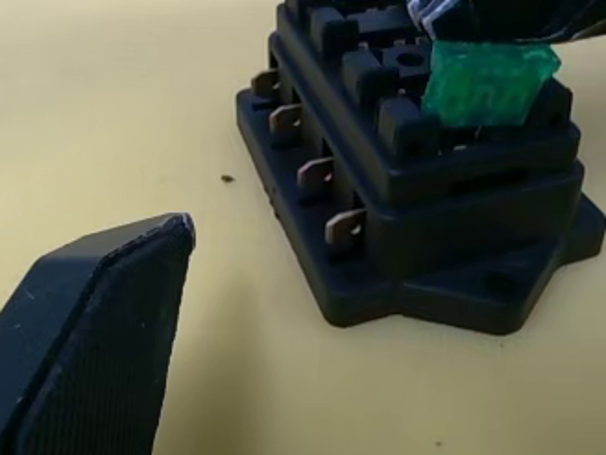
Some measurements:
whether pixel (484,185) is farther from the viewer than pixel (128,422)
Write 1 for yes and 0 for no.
1

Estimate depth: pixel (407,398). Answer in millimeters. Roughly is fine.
108 mm

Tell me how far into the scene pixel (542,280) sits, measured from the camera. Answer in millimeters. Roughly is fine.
117 mm

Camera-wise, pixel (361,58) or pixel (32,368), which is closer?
pixel (32,368)

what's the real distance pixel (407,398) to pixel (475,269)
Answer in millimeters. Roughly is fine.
24 mm

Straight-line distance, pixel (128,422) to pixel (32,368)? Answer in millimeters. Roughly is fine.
18 mm

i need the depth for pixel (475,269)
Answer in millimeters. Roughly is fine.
116 mm

